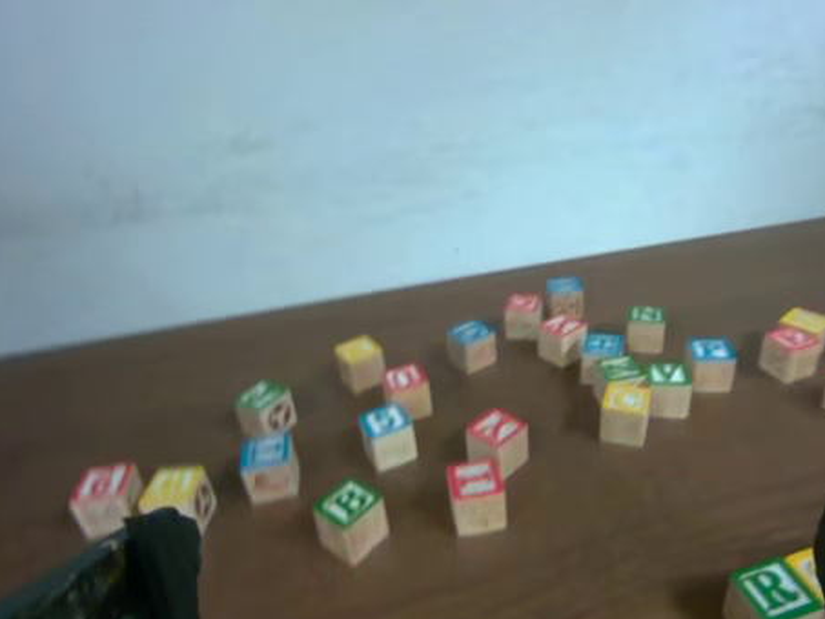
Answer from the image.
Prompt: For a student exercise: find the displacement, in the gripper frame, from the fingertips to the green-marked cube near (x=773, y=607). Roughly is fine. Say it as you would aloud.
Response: right: thirteen centimetres, down: sixteen centimetres, forward: twelve centimetres

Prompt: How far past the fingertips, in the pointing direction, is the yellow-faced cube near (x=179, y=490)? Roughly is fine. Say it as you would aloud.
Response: twenty-one centimetres

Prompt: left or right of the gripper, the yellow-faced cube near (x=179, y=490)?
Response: left

